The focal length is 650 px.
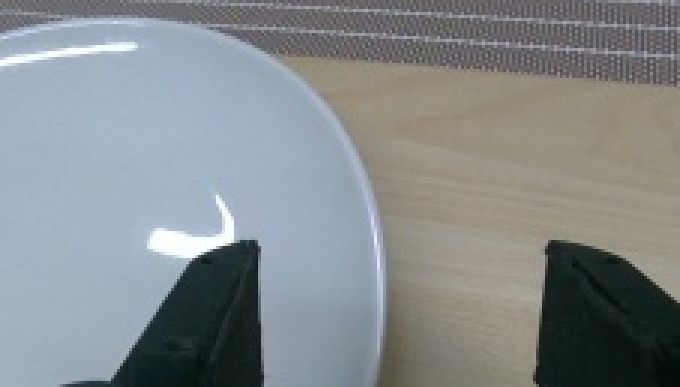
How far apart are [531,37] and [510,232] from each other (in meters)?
0.076

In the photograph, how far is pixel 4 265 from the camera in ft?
0.632

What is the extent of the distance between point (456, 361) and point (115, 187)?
115mm

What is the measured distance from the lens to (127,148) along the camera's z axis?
0.666 ft

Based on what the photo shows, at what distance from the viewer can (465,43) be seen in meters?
0.219

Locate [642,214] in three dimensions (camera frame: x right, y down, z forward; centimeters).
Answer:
(7.9, 0.6, 16.9)

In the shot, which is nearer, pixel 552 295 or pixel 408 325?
pixel 552 295

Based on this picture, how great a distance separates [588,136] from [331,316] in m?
0.093

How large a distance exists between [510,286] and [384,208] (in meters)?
0.042

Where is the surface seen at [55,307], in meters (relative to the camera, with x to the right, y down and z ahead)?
(-0.080, 0.032, 0.181)

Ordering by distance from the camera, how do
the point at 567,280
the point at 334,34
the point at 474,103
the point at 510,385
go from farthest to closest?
1. the point at 334,34
2. the point at 474,103
3. the point at 510,385
4. the point at 567,280

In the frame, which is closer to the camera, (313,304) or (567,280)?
(567,280)

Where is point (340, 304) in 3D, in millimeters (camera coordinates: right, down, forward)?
(0, 26, 152)

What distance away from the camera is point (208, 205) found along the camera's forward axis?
18.8cm

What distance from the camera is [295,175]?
174 mm

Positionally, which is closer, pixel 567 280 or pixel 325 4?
pixel 567 280

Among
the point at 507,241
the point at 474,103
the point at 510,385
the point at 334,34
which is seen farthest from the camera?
the point at 334,34

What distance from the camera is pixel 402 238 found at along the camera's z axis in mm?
177

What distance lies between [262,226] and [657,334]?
0.120 metres

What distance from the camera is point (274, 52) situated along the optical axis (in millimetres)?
232

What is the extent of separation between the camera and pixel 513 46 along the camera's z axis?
0.214m

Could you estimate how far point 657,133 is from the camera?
18.4cm

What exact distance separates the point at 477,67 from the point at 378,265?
0.306 ft
